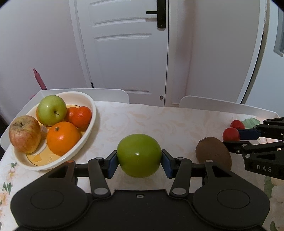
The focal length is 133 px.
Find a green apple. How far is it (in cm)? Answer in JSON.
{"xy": [139, 155], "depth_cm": 12.5}
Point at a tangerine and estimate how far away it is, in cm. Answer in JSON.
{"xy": [79, 116], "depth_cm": 20.2}
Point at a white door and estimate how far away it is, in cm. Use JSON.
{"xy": [128, 49], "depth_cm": 99.9}
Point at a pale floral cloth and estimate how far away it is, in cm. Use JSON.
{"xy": [159, 122], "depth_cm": 24.4}
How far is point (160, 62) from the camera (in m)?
1.032
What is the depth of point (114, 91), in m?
0.266
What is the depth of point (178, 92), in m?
1.231
